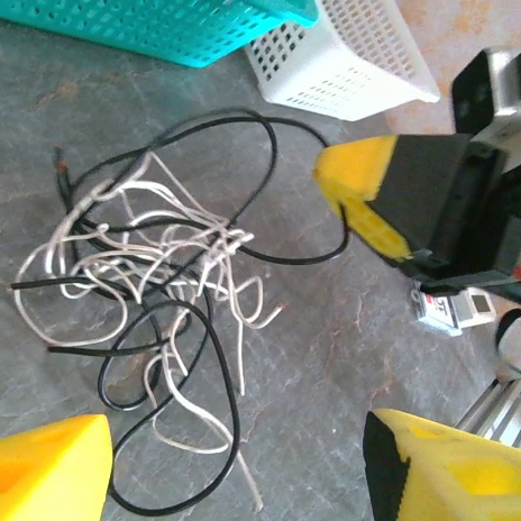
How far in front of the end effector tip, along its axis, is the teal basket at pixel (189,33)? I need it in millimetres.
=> ~300 millimetres
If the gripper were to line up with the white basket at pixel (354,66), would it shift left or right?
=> right
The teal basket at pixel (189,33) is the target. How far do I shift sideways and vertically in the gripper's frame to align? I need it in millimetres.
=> 36 millimetres to the left, then 89 millimetres up
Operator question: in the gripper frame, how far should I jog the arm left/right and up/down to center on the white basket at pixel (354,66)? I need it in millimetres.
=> 100 millimetres to the right, then 65 millimetres up
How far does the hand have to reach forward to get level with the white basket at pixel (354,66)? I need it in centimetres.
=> ~35.0 centimetres
